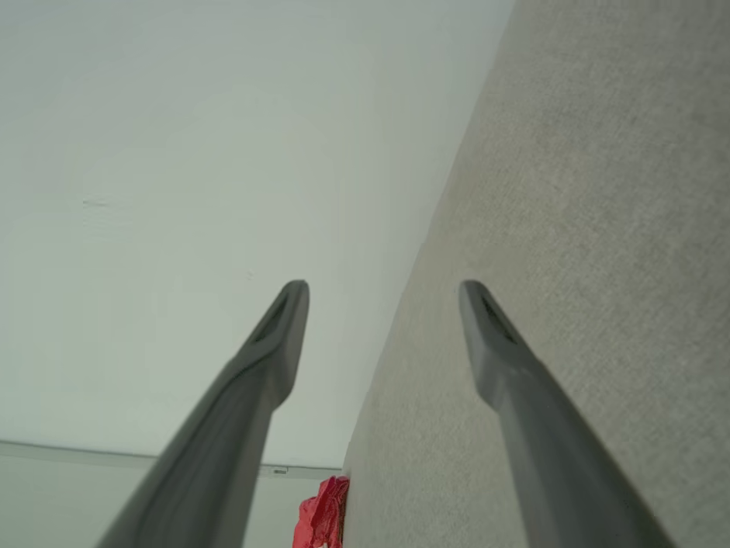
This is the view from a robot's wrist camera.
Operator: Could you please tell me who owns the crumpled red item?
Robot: Sorry, the photo can't show that.
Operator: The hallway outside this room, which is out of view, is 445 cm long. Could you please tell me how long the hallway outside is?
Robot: It is 445 cm long.
Operator: nearer the camera? the spot at (245, 159) or the spot at (726, 323)
Robot: The spot at (726, 323)
Operator: The spot at (598, 407) is how far from the camera? Roughly is fine.
Robot: Approx. 15 centimeters
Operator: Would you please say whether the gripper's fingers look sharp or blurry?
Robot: The gripper's fingers look rather blurry.
Operator: The spot near (323, 515) — depth? Roughly is fine.
Robot: Approx. 58 centimeters
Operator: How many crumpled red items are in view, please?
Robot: Just one.
